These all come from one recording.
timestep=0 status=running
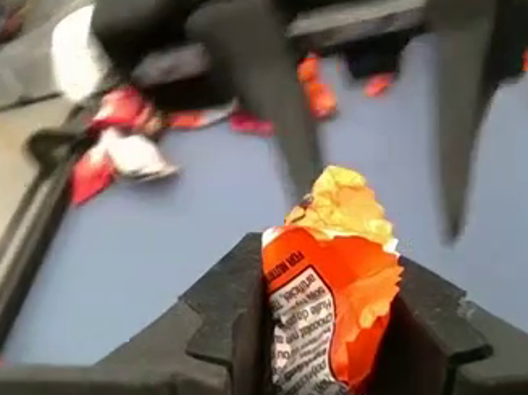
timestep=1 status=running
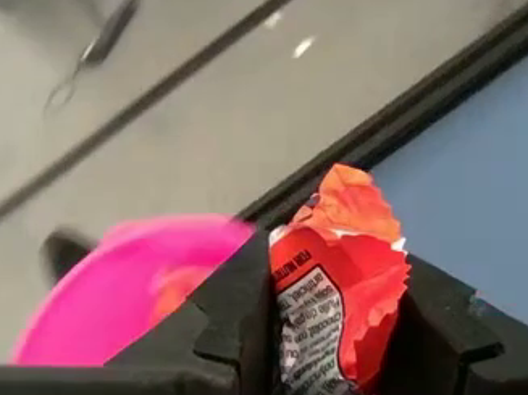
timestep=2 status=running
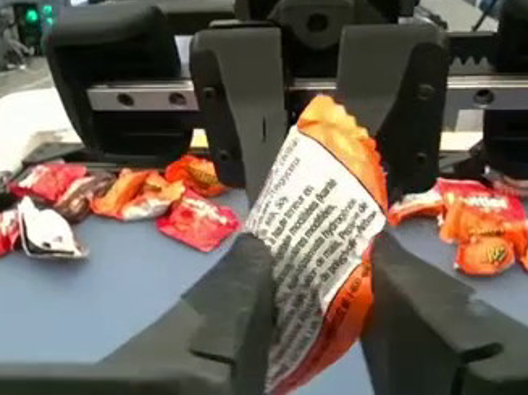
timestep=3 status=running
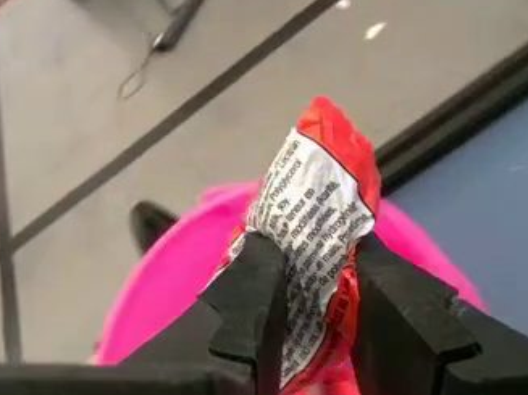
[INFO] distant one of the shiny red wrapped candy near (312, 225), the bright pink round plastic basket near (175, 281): The bright pink round plastic basket
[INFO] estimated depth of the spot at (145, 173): 66.5 inches
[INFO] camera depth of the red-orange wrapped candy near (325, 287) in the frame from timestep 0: 3.1 inches
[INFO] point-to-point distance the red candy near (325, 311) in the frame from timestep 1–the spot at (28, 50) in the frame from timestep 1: 91.1 inches
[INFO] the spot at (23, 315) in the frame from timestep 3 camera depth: 66.6 inches
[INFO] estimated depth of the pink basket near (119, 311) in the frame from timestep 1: 9.3 inches
